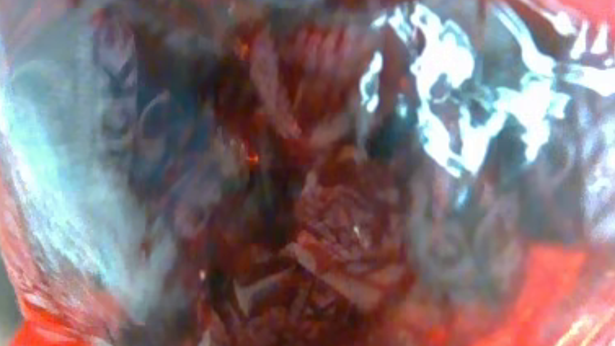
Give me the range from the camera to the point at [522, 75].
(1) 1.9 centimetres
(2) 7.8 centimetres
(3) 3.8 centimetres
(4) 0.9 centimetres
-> 2
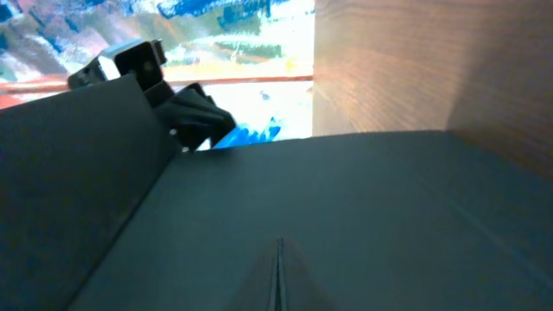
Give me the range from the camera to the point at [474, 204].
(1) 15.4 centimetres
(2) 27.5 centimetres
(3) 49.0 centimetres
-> 1
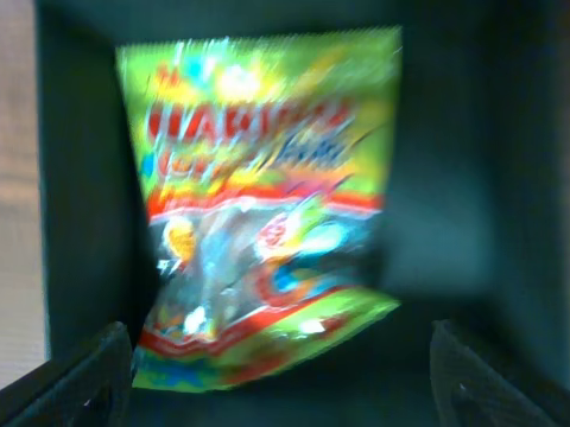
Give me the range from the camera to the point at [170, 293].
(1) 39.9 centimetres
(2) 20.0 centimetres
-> 2
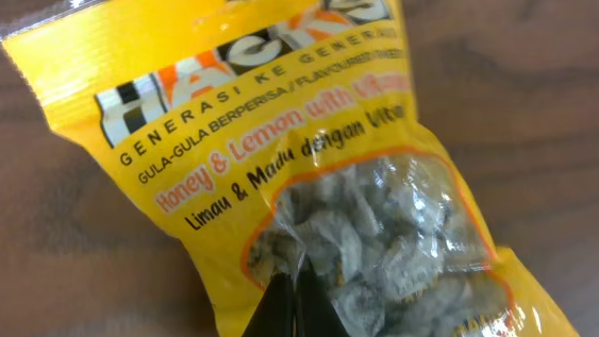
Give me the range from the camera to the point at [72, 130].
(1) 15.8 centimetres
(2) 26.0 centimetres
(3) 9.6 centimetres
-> 3
